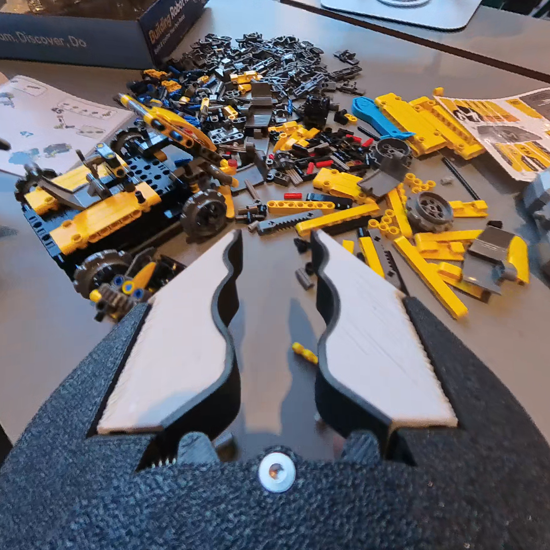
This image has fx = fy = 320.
Prompt: How far is the surface at (452, 158) from me, looking through this camera in centimeters?
Response: 30 centimeters

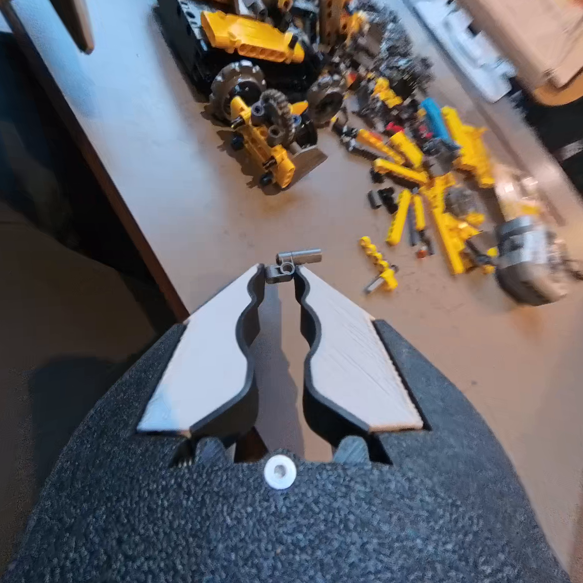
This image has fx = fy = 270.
Prompt: How far is the surface at (428, 451) from me, looking through this camera in centimeters?
Response: 6 centimeters

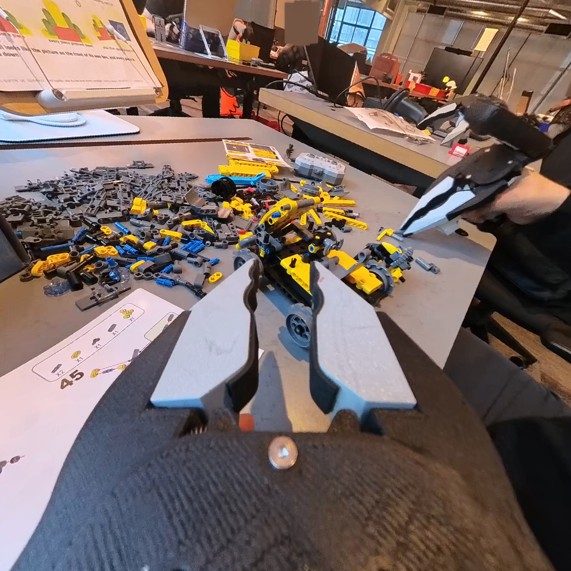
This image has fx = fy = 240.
Prompt: How far is the surface at (119, 69) from me, looking through this camera in centimeters?
Response: 40 centimeters

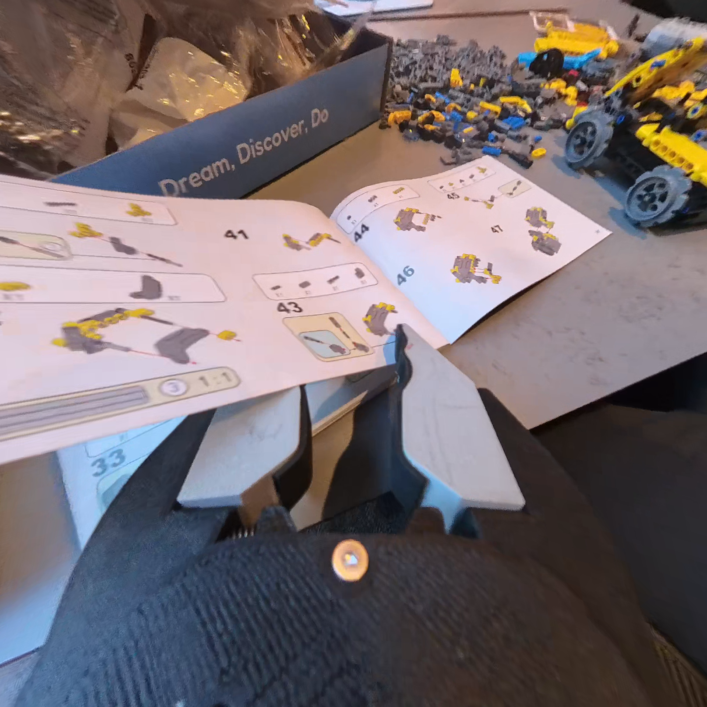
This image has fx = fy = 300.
Prompt: How far is the surface at (241, 126) from me, looking through this camera in centimeters?
Response: 19 centimeters

